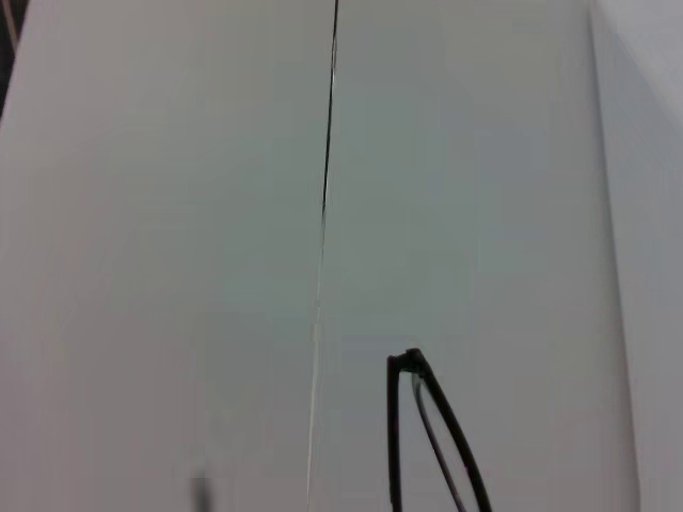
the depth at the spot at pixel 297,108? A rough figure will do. It's 65 centimetres away.
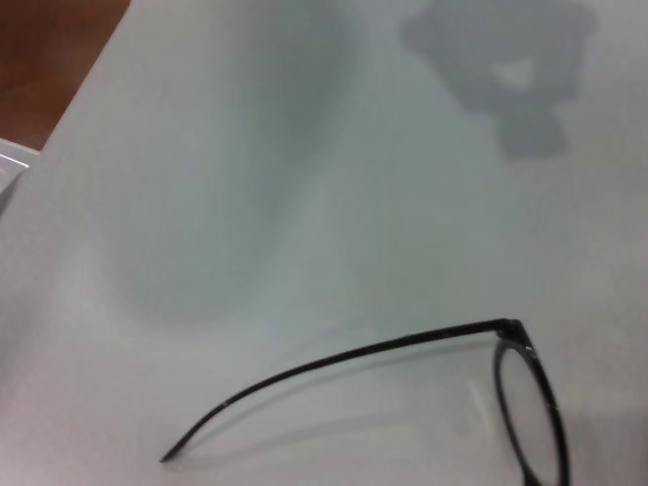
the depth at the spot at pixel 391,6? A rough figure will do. It's 39 centimetres away.
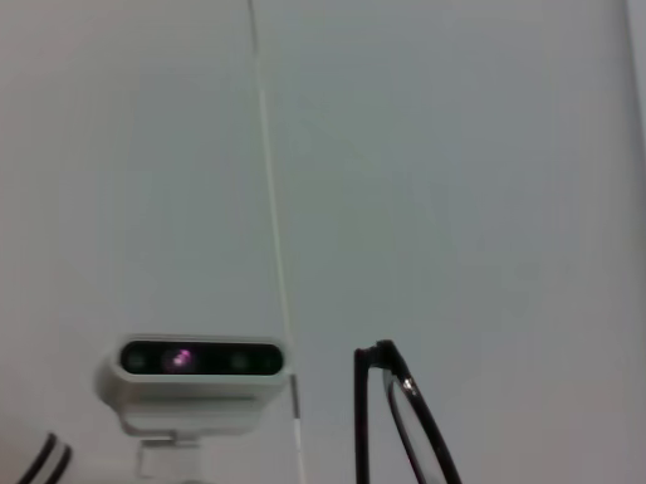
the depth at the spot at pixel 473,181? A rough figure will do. It's 84 centimetres away.
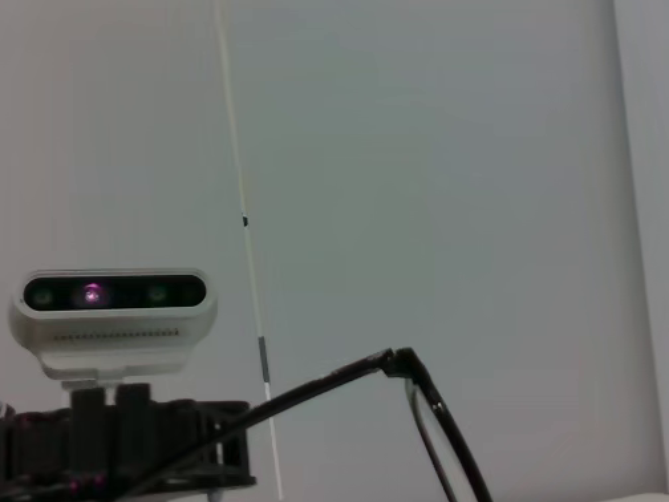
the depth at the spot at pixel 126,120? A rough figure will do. It's 77 centimetres away.
